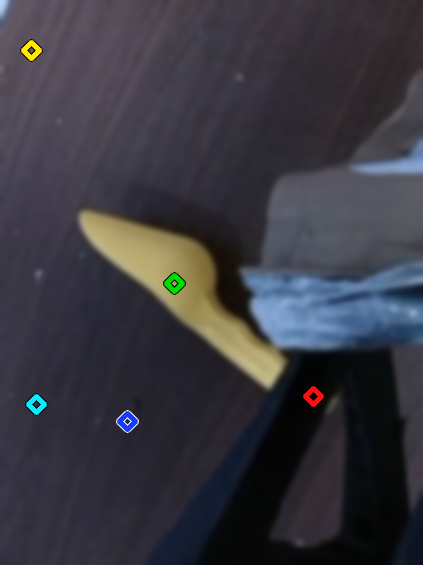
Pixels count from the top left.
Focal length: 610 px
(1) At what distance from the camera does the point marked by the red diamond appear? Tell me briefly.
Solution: Around 0.130 metres.
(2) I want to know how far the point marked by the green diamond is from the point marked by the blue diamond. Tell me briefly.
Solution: Looks like 0.154 metres.
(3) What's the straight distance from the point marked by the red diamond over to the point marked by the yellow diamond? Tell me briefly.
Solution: Just about 0.516 metres.
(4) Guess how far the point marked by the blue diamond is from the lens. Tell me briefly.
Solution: Estimated at 0.503 metres.
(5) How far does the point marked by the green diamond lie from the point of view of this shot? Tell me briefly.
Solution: 0.413 metres from the camera.
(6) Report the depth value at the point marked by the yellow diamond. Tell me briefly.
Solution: About 0.539 metres from the camera.
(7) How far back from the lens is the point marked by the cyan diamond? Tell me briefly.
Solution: The point marked by the cyan diamond sits about 0.554 metres away.
